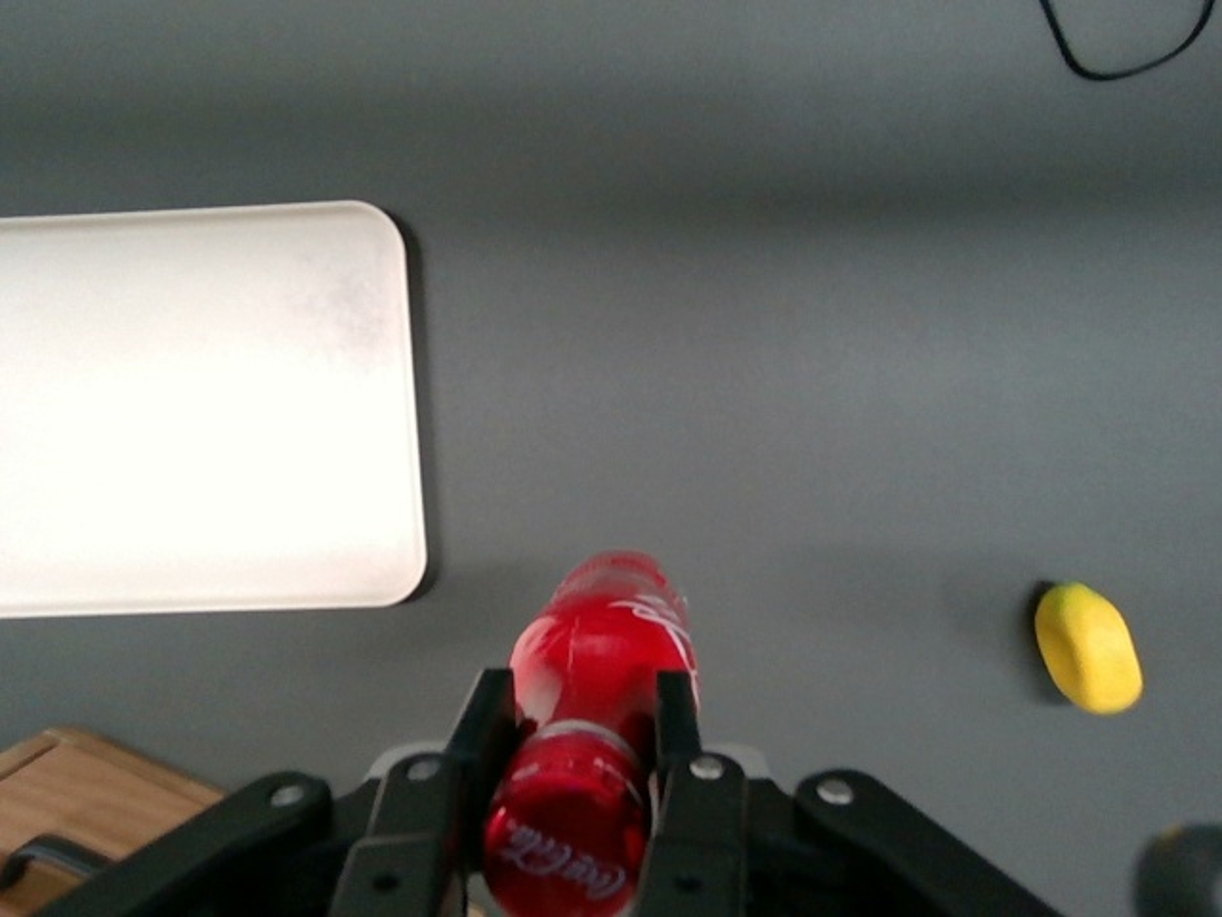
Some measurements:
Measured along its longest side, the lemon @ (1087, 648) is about 84 mm.
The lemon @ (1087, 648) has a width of 58 mm.
